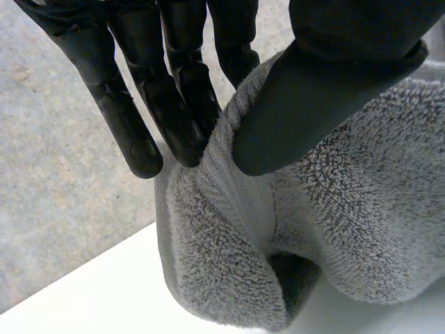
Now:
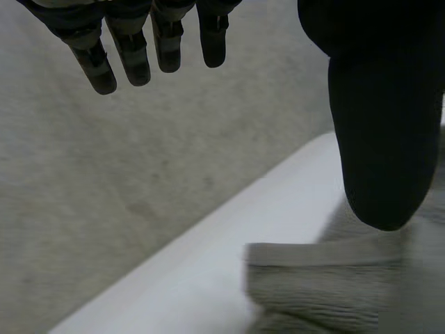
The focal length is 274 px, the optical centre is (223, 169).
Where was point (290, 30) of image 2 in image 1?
out of view
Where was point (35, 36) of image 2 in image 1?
out of view
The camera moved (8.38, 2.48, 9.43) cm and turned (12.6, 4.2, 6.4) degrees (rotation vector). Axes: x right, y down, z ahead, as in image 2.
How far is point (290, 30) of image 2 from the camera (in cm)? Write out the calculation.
Match in image 1: out of view, so can't triangulate
Depth ≈ 95.9 cm
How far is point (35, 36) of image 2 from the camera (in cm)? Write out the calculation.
Match in image 1: out of view, so can't triangulate
Depth ≈ 56.6 cm
